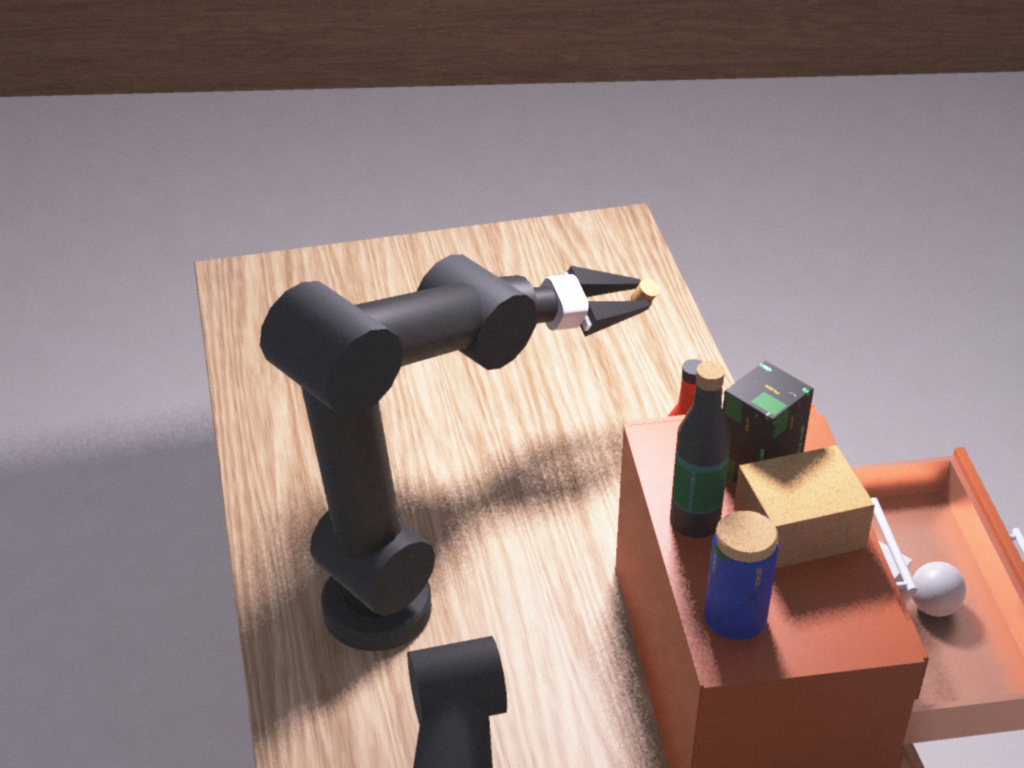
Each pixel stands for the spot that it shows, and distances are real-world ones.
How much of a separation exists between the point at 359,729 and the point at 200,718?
3.566 ft

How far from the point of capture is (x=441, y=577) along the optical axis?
2.178m

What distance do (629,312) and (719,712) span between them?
631 millimetres

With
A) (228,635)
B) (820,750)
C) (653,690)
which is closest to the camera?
(820,750)

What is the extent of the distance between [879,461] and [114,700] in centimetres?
166.1

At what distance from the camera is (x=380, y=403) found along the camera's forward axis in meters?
2.442

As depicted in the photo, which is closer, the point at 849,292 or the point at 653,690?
the point at 653,690

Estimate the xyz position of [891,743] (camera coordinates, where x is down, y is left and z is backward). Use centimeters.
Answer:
(40.6, -42.9, -183.2)

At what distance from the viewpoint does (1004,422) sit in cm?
359.2

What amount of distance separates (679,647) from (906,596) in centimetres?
37.7

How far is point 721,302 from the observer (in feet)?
12.845

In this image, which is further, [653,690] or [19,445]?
[19,445]

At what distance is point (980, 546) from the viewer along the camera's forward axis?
2054mm

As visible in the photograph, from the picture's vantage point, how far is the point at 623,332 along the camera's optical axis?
8.424ft

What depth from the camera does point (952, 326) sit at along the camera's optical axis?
3845 millimetres

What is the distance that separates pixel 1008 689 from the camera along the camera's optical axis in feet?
6.291

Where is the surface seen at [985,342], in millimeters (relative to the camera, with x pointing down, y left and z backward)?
(-97, -1110, -3800)
